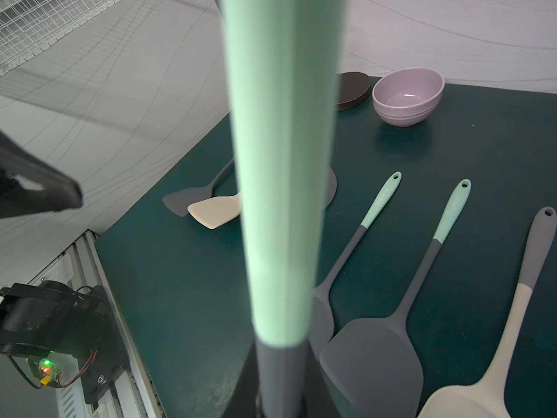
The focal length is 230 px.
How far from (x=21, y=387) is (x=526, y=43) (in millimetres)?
1027

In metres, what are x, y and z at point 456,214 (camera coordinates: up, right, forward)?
(-0.007, 0.250, 0.333)

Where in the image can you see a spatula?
(279,180)

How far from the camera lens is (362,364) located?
252 millimetres

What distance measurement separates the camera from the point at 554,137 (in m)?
0.355

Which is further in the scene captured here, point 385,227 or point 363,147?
point 363,147

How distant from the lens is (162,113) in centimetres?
62.7

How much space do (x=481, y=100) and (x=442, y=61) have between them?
11.9cm

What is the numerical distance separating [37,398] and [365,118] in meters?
0.766

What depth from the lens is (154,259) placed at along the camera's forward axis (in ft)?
1.576

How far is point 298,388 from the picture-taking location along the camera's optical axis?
0.063 metres

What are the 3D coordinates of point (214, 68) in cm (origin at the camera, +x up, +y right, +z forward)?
(38.6, -18.8, 67.7)

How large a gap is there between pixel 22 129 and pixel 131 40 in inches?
11.18

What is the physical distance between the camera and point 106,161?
0.585 meters

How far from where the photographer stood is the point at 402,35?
0.512 meters

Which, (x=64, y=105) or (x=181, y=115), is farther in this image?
(x=181, y=115)

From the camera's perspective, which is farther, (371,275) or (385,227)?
(385,227)

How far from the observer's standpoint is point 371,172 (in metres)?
0.427
